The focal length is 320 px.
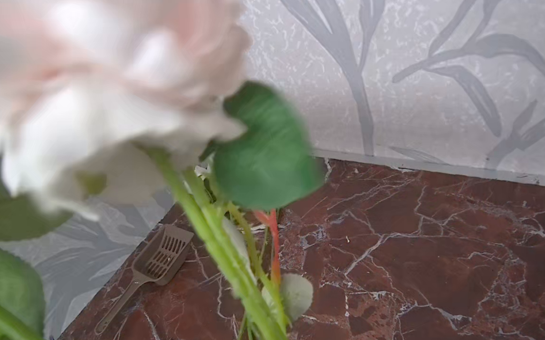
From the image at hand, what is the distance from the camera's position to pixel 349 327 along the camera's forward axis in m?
0.371

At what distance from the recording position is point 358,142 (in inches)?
24.06

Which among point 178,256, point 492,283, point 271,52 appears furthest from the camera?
point 271,52

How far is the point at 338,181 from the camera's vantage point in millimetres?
568

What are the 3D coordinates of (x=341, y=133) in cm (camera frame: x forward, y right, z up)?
(62.2, 13.6, 6.1)

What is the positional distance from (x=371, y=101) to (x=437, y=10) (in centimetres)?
16.1

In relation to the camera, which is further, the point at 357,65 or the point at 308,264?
the point at 357,65

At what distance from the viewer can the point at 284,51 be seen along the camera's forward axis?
22.95 inches

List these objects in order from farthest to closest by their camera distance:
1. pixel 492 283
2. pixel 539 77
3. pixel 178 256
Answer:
pixel 178 256 → pixel 539 77 → pixel 492 283

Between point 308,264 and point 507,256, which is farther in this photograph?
point 308,264

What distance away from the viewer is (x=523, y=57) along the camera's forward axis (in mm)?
383

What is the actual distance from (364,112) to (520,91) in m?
0.228

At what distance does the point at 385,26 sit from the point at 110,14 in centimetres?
46.9

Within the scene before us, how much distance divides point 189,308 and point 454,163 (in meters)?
0.483

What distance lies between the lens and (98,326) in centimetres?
52.9

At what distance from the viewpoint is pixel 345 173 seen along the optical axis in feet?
1.886

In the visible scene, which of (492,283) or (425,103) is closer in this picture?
(492,283)

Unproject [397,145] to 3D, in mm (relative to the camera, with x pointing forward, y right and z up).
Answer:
(563, 225, 39)

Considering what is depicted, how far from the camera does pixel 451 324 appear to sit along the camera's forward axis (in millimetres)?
331

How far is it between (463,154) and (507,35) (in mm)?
175

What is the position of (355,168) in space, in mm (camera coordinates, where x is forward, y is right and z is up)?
(576, 152, 0)

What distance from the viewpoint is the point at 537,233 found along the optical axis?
0.368 meters

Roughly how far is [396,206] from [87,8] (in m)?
0.481
